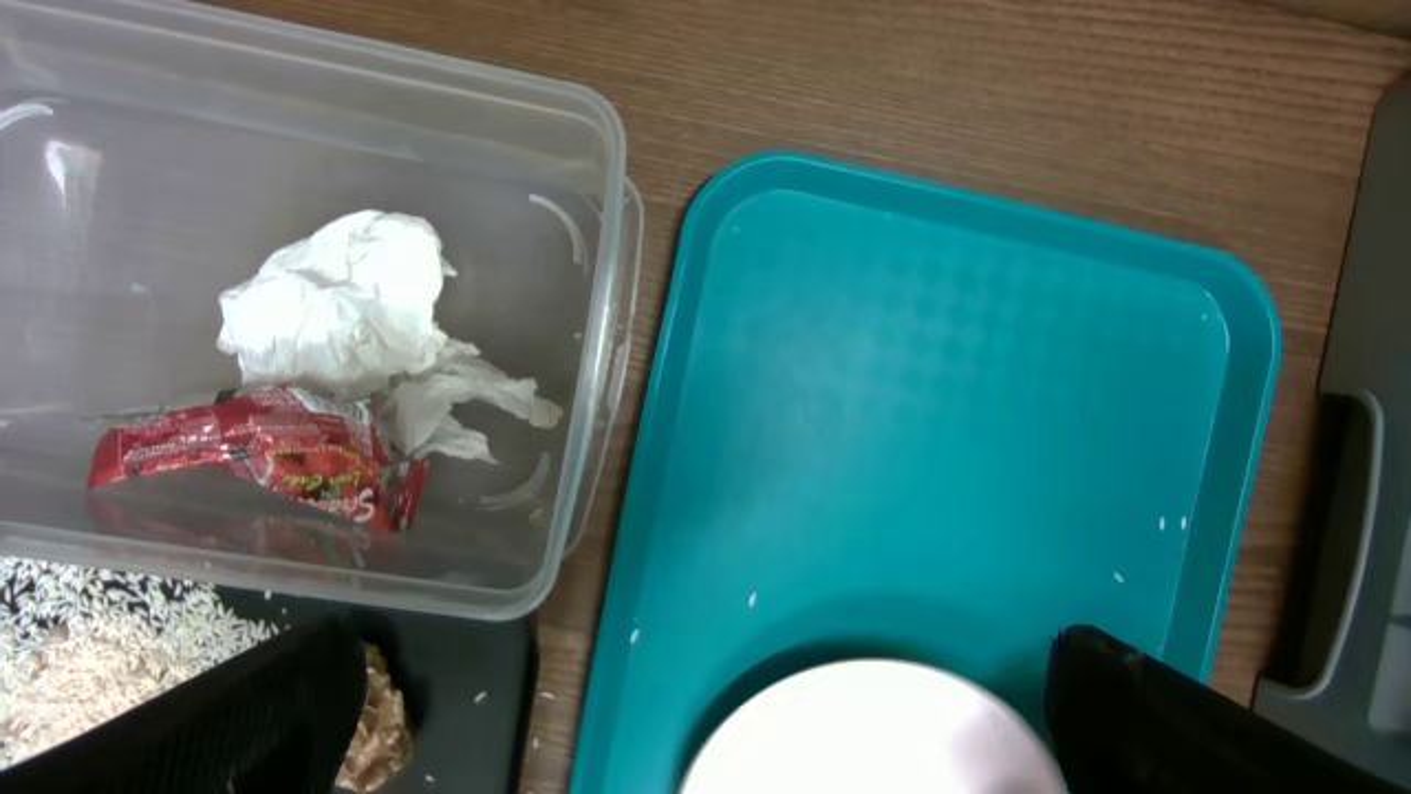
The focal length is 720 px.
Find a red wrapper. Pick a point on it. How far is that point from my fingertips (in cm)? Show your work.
Where the fingertips would meet: pixel (699, 652), depth ≈ 9.5 cm
Red wrapper: pixel (254, 451), depth ≈ 29.0 cm
Ahead = object depth - fingertip depth = 29.0 - 9.5 = 19.5 cm
Right of the fingertips ≈ -18.3 cm
Down from the fingertips ≈ -1.3 cm
Distance = √(ahead² + right² + down²) = √(19.5² + (-18.3)² + (-1.3)²) = 26.8 cm
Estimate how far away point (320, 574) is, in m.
0.246
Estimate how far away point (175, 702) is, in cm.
6.7
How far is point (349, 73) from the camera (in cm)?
24.7
